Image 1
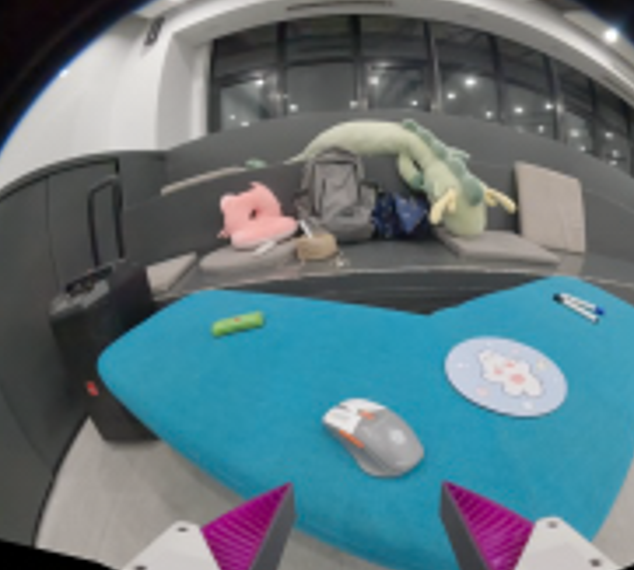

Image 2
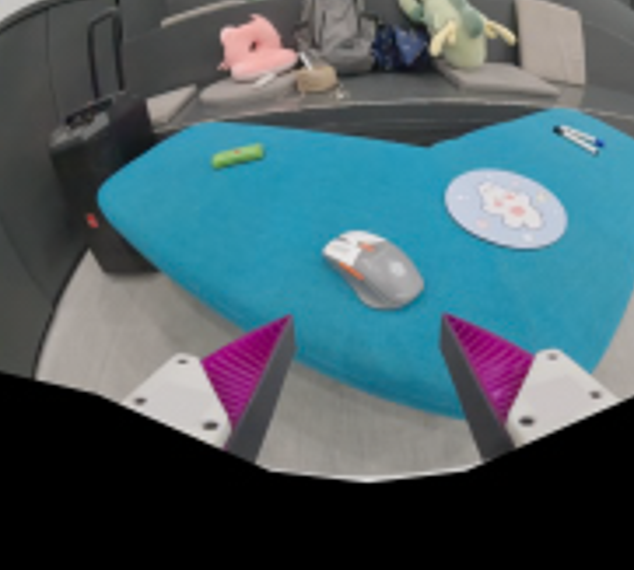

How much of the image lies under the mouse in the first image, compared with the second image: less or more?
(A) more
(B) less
(B)
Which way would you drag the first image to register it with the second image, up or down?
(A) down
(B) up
(B)
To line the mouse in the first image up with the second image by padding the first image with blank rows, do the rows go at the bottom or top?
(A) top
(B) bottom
(B)
